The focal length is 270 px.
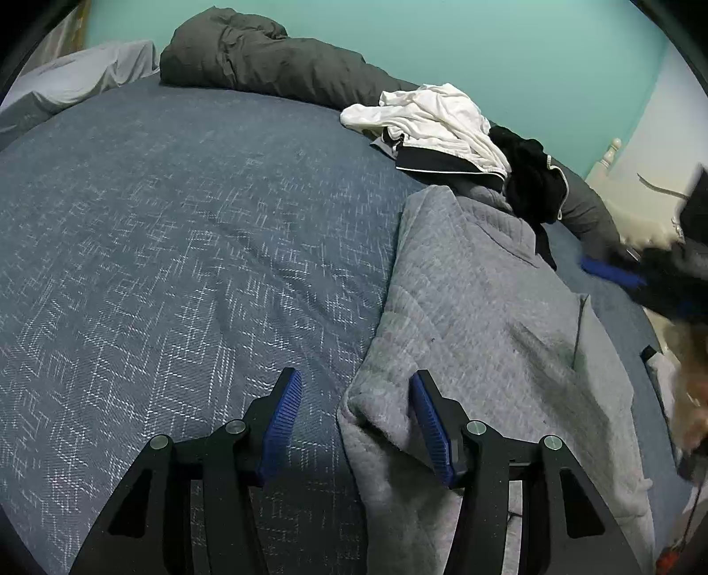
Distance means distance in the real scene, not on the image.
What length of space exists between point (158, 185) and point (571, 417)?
0.424m

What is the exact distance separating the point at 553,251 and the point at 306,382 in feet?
2.126

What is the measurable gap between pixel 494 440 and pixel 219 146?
374 millimetres

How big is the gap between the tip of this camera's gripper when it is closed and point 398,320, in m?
0.040

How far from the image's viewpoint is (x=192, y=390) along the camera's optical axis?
4.13 inches

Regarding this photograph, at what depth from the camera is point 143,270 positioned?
0.427 feet

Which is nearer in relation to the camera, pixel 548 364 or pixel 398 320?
pixel 398 320

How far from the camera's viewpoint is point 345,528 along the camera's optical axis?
91 mm

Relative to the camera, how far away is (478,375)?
6.20 inches

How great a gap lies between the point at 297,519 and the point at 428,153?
1.553ft

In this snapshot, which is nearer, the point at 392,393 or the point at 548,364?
the point at 392,393

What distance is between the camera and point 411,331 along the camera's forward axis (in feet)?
0.485

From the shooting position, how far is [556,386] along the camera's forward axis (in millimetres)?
174

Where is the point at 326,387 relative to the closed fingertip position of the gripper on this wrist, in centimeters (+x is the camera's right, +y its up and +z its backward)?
(-1.4, -1.2, -0.3)

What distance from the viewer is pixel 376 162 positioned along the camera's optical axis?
380 mm

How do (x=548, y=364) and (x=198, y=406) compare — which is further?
(x=548, y=364)

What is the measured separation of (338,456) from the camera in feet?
0.372

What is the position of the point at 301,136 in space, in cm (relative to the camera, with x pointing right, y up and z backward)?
(-8.3, 25.4, -36.5)

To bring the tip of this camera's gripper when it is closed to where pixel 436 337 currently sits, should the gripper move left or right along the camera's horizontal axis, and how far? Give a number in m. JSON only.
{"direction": "right", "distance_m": 0.049}

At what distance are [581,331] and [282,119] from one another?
1.970ft

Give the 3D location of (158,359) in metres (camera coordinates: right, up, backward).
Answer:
(-0.097, -0.031, -0.106)

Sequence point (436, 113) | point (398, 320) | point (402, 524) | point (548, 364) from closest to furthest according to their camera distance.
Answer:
point (402, 524) < point (398, 320) < point (548, 364) < point (436, 113)

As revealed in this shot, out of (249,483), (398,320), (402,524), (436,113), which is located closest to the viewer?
(249,483)

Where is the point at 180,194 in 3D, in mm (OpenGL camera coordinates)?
(-151, 89, -187)

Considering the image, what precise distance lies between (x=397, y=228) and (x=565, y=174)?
954 millimetres

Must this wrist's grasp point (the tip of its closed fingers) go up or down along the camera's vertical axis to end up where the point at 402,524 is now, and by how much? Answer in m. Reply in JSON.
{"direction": "down", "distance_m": 0.073}

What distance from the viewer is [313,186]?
0.263 metres
